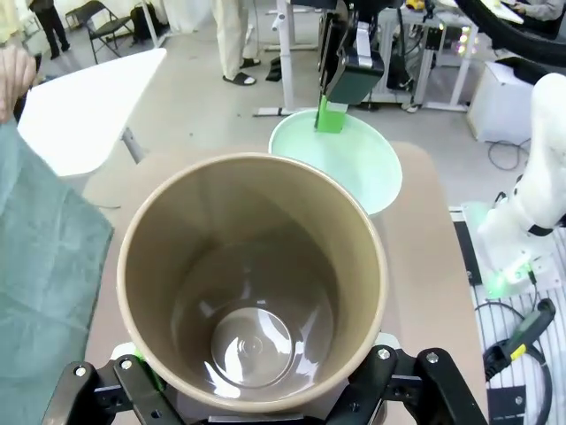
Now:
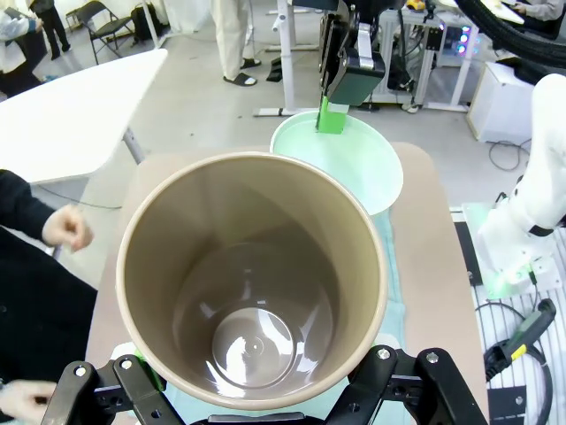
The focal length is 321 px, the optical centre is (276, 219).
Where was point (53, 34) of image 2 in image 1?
[52, 33]
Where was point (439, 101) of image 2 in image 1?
[438, 100]
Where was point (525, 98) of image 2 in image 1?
[525, 98]
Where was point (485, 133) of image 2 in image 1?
[484, 132]
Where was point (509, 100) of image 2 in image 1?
[509, 100]
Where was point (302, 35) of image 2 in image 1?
[302, 35]
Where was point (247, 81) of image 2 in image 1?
[246, 81]
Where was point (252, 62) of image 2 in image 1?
[251, 61]
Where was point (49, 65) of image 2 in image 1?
[48, 64]
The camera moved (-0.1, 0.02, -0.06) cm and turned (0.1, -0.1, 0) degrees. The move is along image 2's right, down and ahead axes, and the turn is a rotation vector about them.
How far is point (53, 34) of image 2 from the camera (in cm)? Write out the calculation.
Same point in image 1: (52, 33)
Lens distortion: too large to triangulate
Depth by eye ≈ 324.6 cm
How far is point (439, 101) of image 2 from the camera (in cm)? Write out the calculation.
Same point in image 1: (438, 100)
Lens distortion: too large to triangulate
Depth by eye ≈ 205.0 cm
